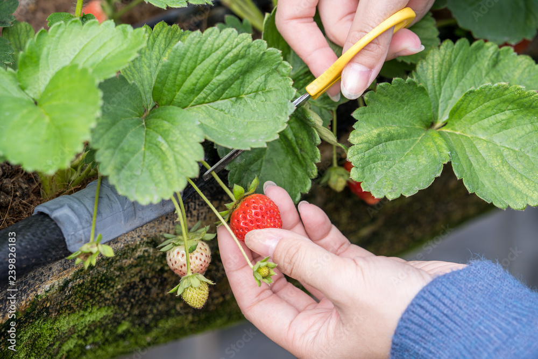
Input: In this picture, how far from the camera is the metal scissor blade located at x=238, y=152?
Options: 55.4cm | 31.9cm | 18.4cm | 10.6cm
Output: 31.9cm
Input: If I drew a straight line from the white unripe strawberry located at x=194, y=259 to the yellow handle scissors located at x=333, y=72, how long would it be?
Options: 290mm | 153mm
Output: 153mm
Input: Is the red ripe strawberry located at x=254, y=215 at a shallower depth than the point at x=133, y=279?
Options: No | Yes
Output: Yes
